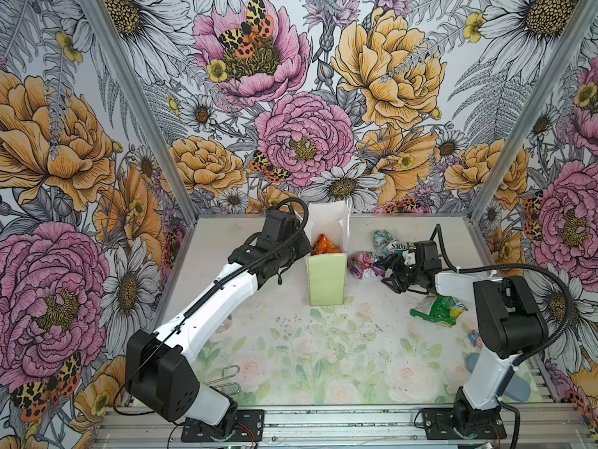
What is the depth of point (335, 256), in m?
0.775
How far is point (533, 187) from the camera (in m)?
0.939
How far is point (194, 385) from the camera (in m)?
0.461
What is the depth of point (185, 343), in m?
0.433
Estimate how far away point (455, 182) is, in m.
1.160
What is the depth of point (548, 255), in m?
0.882
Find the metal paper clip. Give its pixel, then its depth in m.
(215, 382), 0.826 m
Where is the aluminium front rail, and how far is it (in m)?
(378, 427), 0.769 m
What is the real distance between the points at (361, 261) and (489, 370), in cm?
51.2
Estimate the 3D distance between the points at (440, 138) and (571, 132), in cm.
34.9
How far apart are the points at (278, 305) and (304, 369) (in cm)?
22.6
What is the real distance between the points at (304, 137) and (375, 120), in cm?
24.0
